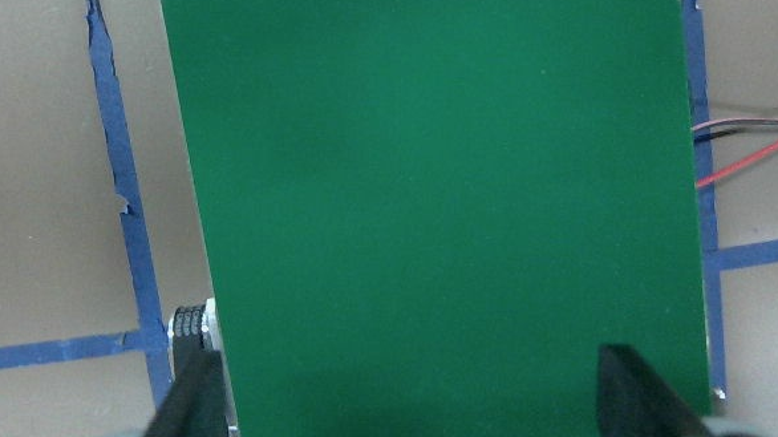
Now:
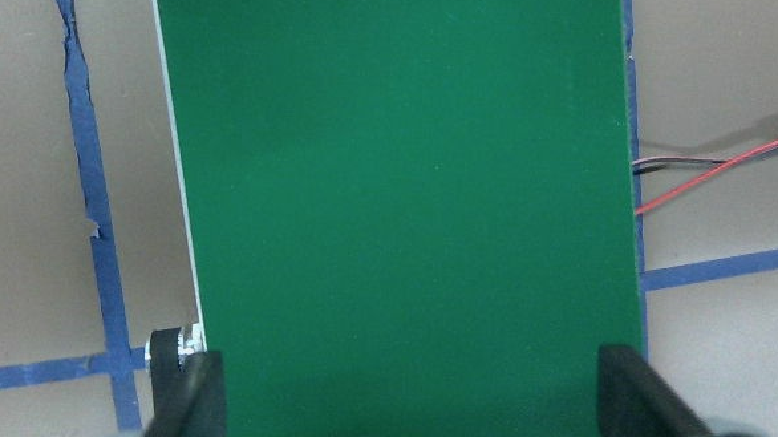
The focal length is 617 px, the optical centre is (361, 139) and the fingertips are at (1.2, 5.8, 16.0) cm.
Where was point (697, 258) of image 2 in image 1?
out of view
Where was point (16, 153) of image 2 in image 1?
[46, 130]
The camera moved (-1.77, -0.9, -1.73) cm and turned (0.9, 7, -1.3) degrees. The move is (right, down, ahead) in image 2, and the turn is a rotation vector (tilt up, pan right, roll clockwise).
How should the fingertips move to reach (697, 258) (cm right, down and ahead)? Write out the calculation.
Same point in image 1: out of view, so can't triangulate
Depth ≈ 29.6 cm
Right of the camera = (x - centre x) * depth / focal length = (697 - 361) * 29.6 / 617 = 16.1 cm
Down from the camera = (y - centre y) * depth / focal length = (258 - 139) * 29.6 / 617 = 5.7 cm
From the fingertips = (right, down, depth) - fingertips = (16.1, 5.7, 29.6) - (1.2, 5.8, 16.0) = (14.9, -0.1, 13.6) cm
Between the fingers? no
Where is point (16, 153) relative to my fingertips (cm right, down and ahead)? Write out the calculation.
Same point in image 1: (46, 130)
Lens distortion: small
With the camera's turn undone = (46, 130) rotated by (-0.9, -7, 1.3) degrees = (-56, 131)
Parallax in x = -56 - 16 = -72 px
Pixels from centre = -56 - 361 = -417 px
Depth = (focal length * move right - pixels from centre * move ahead) / parallax = (617 * (-1.77) - (-417) * (-1.73)) / (-72) = (-1092.09 - 721.41) / (-72) = -1813.5 / (-72) = 25.2 cm
Right of the camera = (x - centre x) * depth / focal length = (16 - 361) * 25.2 / 617 = -14.1 cm
Down from the camera = (y - centre y) * depth / focal length = (153 - 139) * 25.2 / 617 = 0.6 cm
From the fingertips = (right, down, depth) - fingertips = (-14.1, 0.6, 25.2) - (1.2, 5.8, 16.0) = (-15.3, -5.2, 9.2) cm
Between the fingers? no
